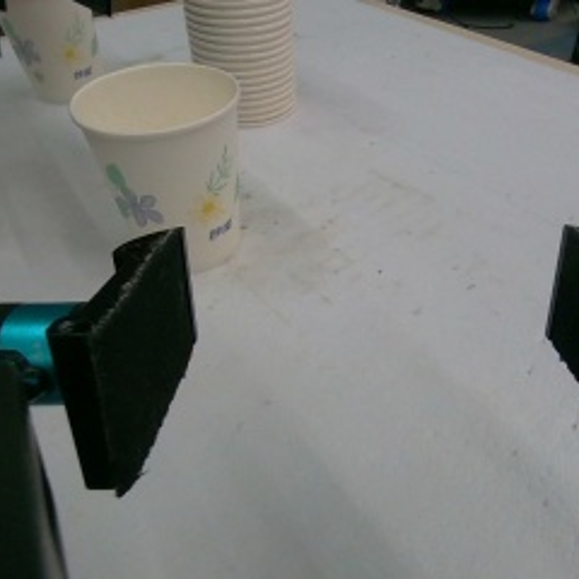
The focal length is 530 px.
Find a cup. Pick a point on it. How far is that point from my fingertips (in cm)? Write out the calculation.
Where the fingertips would meet: at (371, 329), depth ~ 11.2 cm
Cup: at (155, 114), depth ~ 24.8 cm
Forward = object depth - fingertip depth = 24.8 - 11.2 = 13.6 cm
Right of the fingertips ~ -9.1 cm
Down from the fingertips ~ -9.2 cm
Distance = sqrt(forward**2 + right**2 + down**2) = sqrt(13.6**2 + (-9.1)**2 + (-9.2)**2) = 18.8 cm
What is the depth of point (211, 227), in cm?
24.4
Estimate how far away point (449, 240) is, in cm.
27.6
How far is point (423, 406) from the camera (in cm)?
20.1
